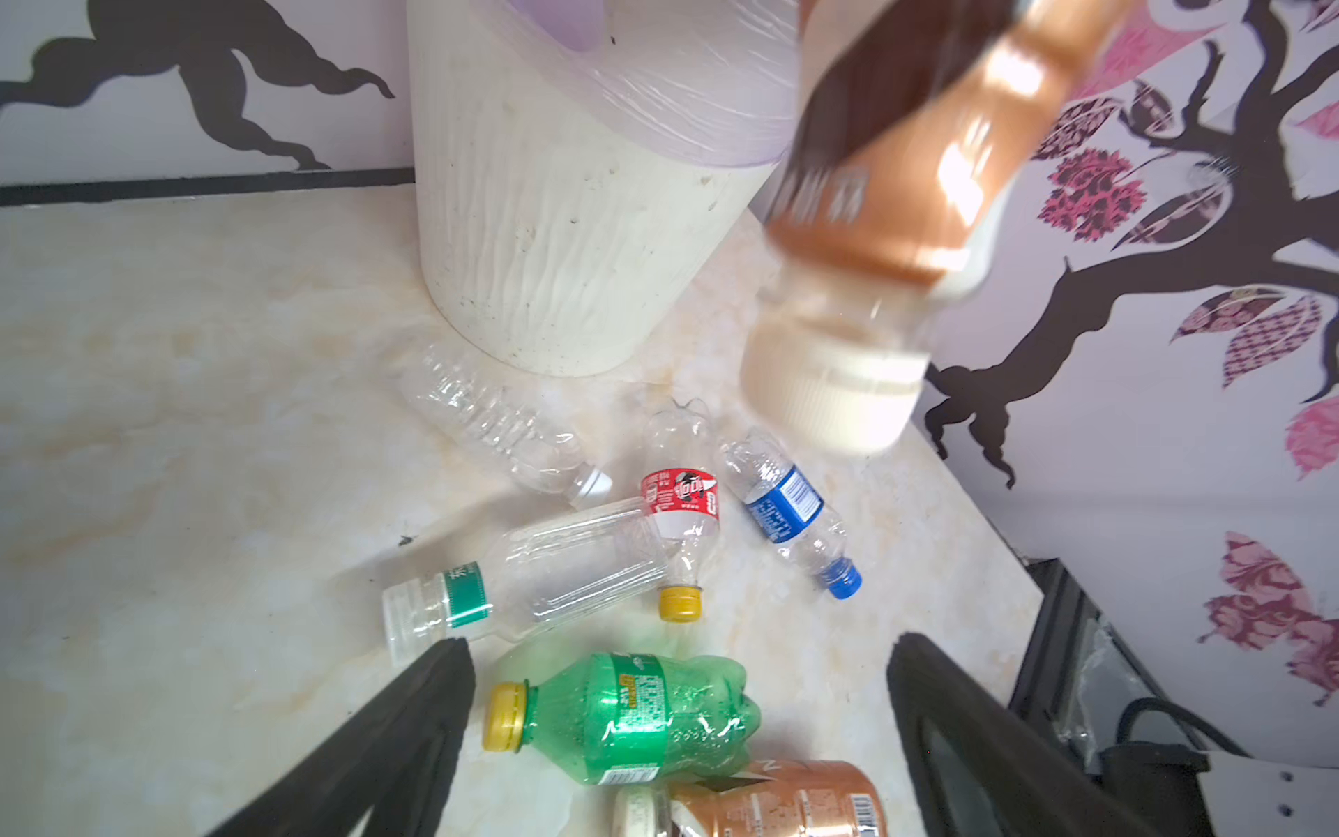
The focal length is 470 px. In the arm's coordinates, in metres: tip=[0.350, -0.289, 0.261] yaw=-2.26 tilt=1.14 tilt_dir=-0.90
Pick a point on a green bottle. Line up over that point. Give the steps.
Green bottle: at (637, 718)
Going straight down, the gripper lands at: (507, 728)
Offset right in the image ≈ 0.066 m
Offset up in the image ≈ 0.004 m
Image right, in the arm's axes = (cos(yaw), sin(yaw)) = (cos(-2.26), sin(-2.26)) = (-0.636, -0.772)
Image up, in the arm's axes = (-sin(yaw), cos(yaw)) = (0.772, -0.636)
Move = offset right * image right + offset up * image up = 0.066 * (-0.636, -0.772) + 0.004 * (0.772, -0.636) = (-0.039, -0.053) m
New position = tip + move = (0.350, -0.289) + (-0.039, -0.053) = (0.311, -0.342) m
Length of the move = sqrt((-0.039)^2 + (-0.053)^2) = 0.066 m
Already lined up (within 0.02 m)? 0.066 >= 0.02, so no
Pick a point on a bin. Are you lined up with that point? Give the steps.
Bin: at (551, 238)
Going straight down, the gripper lands at: (507, 728)
Offset right in the image ≈ -0.037 m, after correcting for the viewing angle (in raw pixels, the point is right of the landing spot)
Offset up in the image ≈ 0.224 m
Image right, in the arm's axes = (cos(yaw), sin(yaw)) = (cos(-2.26), sin(-2.26)) = (-0.636, -0.772)
Image up, in the arm's axes = (-sin(yaw), cos(yaw)) = (0.772, -0.636)
Move = offset right * image right + offset up * image up = -0.037 * (-0.636, -0.772) + 0.224 * (0.772, -0.636) = (0.196, -0.114) m
New position = tip + move = (0.350, -0.289) + (0.196, -0.114) = (0.546, -0.403) m
Length of the move = sqrt(0.196^2 + (-0.114)^2) = 0.227 m
Lined up (within 0.02 m)? 0.227 >= 0.02, so no
